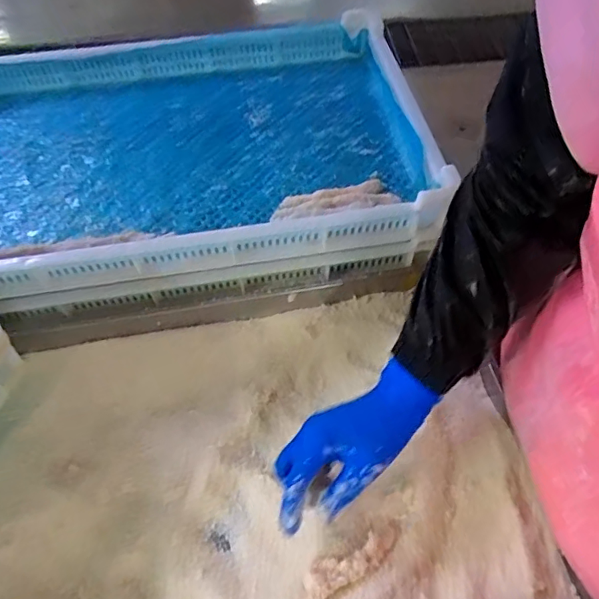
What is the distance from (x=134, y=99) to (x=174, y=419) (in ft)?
1.480

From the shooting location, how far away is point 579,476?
0.982ft

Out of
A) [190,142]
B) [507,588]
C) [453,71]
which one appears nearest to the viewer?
[507,588]

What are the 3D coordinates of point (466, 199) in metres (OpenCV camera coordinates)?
(0.136, -0.079, 0.424)

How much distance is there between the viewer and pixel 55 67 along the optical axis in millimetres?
753

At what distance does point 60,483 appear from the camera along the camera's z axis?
522 millimetres

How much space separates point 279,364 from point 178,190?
237mm

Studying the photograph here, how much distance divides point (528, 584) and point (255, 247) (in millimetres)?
407

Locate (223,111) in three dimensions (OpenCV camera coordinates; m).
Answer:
(-0.100, -0.246, 0.716)

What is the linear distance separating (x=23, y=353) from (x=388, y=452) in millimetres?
425

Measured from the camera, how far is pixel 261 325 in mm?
608

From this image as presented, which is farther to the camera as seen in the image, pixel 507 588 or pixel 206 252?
pixel 206 252

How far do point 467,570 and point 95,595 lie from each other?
1.125 feet

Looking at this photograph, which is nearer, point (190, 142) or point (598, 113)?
point (598, 113)

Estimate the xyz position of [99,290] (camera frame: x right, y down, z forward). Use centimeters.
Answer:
(-21.5, -0.8, 56.5)

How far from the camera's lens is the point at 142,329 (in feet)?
1.925

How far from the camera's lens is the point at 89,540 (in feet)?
1.627

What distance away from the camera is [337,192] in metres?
0.596

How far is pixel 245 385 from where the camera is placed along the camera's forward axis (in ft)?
1.922

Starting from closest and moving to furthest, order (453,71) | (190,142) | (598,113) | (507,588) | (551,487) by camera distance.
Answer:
(598,113) → (551,487) → (507,588) → (190,142) → (453,71)

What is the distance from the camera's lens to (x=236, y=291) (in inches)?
23.93

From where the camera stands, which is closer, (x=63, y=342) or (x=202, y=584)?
(x=202, y=584)

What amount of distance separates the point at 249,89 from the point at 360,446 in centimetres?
54.3
